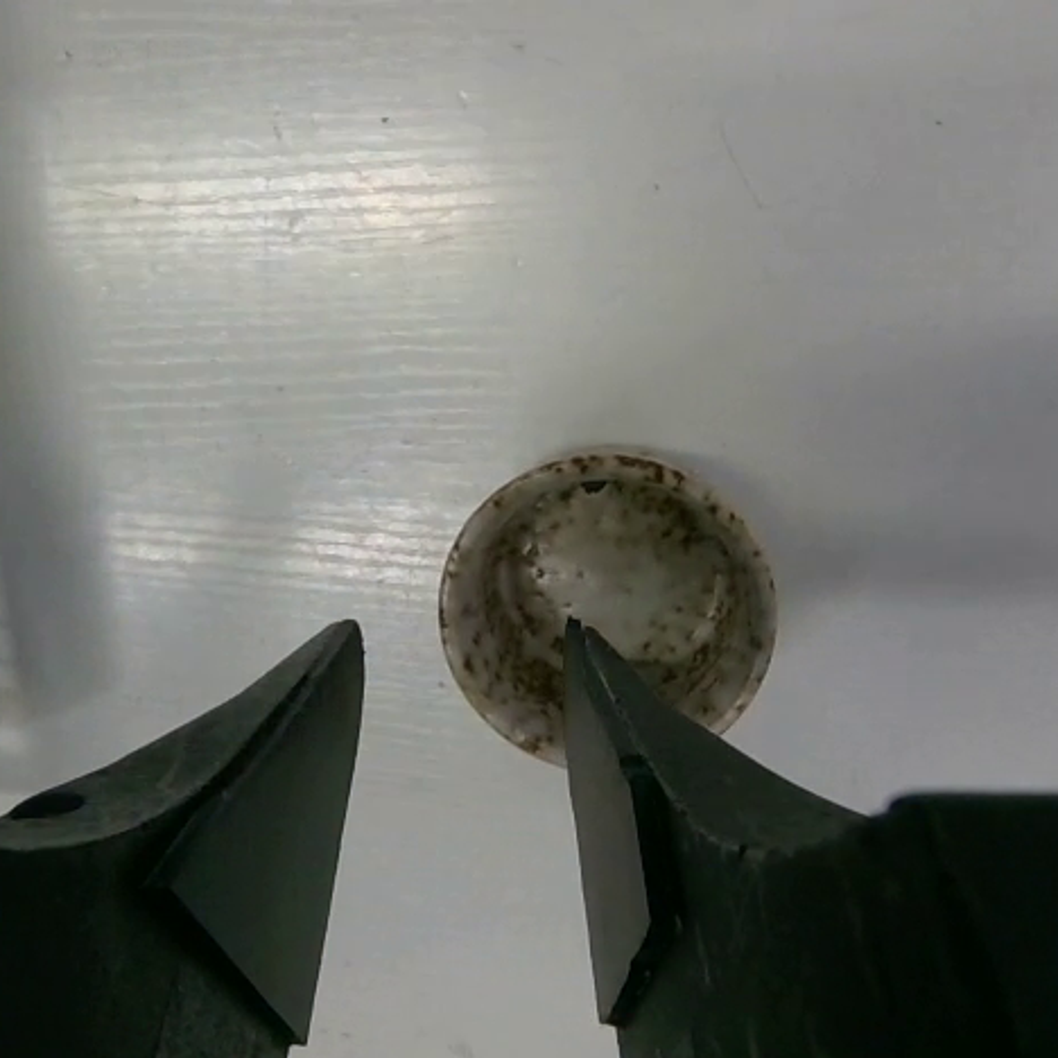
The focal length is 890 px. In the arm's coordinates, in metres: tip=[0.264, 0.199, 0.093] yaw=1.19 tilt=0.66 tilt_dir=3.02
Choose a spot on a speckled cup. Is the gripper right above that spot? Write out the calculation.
Speckled cup: at (611, 541)
Where the gripper would land: (530, 539)
Offset right in the picture ≈ 0.020 m
Offset up in the picture ≈ -0.001 m
Picture right, in the arm's axes = (cos(yaw), sin(yaw)) = (cos(1.19), sin(1.19)) = (0.372, 0.928)
Picture up, in the arm's axes = (-sin(yaw), cos(yaw)) = (-0.928, 0.372)
Move = offset right * picture right + offset up * picture up = 0.020 * (0.372, 0.928) + (-0.001) * (-0.928, 0.372) = (0.008, 0.018) m
Target = tip + move = (0.264, 0.199) + (0.008, 0.018) = (0.272, 0.217) m
Length of the move = sqrt(0.008^2 + 0.018^2) = 0.01970 m
Lined up (within 0.02 m)? 0.01970 < 0.02, so yes
